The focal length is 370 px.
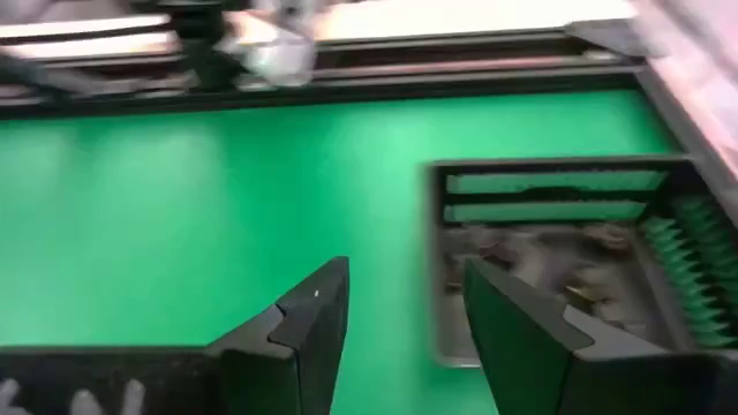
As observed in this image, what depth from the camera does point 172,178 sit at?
0.300 m

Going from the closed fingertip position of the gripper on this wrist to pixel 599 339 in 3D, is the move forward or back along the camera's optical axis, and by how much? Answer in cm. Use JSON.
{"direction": "back", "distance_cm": 4.9}

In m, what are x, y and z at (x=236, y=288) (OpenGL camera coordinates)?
(-0.088, -0.052, -0.243)

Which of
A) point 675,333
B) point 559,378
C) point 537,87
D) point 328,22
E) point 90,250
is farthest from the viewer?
point 328,22

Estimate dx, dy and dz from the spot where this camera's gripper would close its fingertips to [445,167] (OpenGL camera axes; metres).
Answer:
(0.033, 0.043, -0.113)

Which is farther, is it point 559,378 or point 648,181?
point 648,181

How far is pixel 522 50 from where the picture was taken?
35.1 cm

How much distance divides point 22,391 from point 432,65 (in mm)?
358

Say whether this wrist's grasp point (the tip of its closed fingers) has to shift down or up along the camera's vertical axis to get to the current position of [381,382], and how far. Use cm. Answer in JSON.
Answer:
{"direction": "down", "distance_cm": 7.7}

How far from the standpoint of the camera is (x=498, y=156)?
0.961 ft

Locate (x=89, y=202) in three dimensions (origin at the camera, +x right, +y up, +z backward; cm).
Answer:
(-22.3, 0.5, -29.2)

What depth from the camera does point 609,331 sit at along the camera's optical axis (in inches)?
2.50

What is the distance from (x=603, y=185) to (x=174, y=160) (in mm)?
320

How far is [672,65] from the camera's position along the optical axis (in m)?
0.316

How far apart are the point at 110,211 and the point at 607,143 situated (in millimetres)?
390

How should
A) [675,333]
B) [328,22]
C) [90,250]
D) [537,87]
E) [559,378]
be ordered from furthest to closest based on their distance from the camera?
[328,22] > [537,87] > [90,250] > [675,333] > [559,378]

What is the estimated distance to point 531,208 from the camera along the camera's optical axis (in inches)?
9.77

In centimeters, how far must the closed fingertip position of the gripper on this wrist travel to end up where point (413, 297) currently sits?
12.9

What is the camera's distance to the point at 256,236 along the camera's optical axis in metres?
0.264

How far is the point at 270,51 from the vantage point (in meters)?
0.326

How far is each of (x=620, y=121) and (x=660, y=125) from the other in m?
0.027

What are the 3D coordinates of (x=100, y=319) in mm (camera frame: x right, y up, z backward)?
(-173, -71, -236)

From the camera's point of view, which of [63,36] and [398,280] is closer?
[398,280]

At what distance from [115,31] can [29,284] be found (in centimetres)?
25.9

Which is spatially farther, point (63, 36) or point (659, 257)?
point (63, 36)

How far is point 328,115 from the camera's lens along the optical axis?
12.96 inches

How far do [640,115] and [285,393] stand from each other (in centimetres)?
35.8
